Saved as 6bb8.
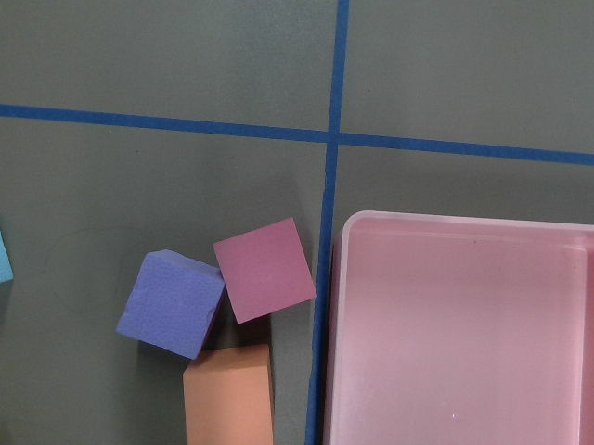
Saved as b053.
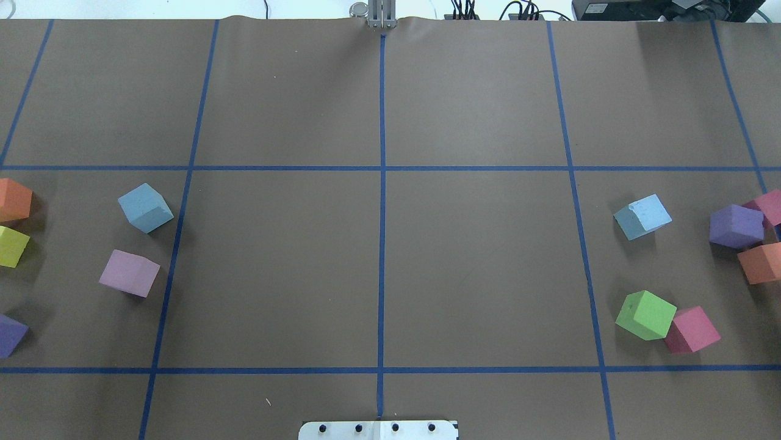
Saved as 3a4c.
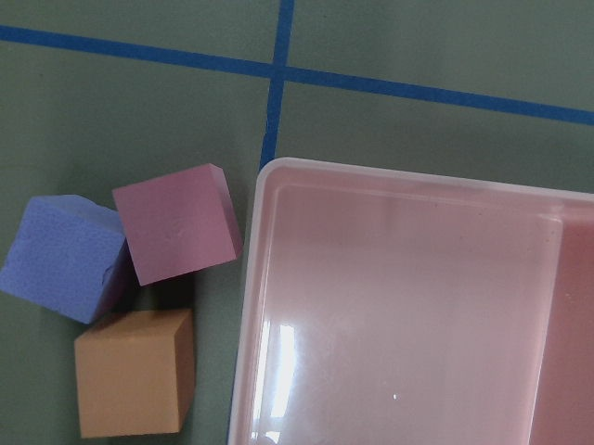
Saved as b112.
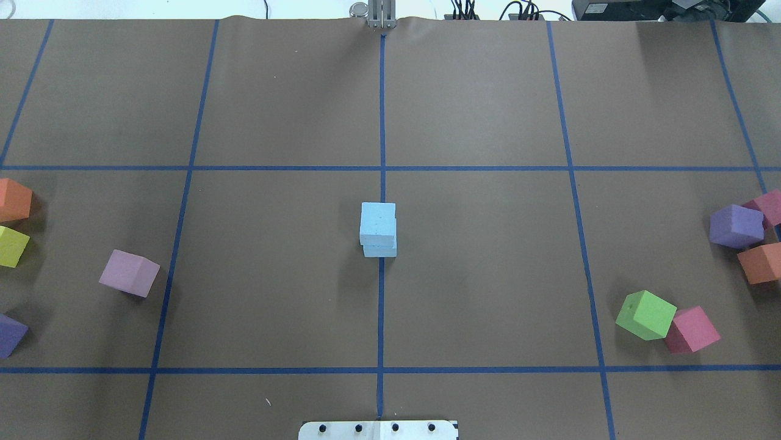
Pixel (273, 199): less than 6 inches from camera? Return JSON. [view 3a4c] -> {"value": false}
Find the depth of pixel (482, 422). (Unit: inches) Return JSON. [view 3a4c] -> {"value_in": 13.0}
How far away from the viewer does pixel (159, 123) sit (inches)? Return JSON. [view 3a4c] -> {"value_in": 11.8}
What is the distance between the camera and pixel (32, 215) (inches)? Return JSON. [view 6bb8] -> {"value_in": 13.7}
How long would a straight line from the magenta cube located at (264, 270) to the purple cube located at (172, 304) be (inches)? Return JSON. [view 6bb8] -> {"value_in": 2.7}
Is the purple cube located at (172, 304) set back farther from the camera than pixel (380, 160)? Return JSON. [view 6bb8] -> {"value": false}
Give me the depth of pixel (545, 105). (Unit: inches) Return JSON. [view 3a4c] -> {"value_in": 12.4}
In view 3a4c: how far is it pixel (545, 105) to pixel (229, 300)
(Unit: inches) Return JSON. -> {"value_in": 10.8}
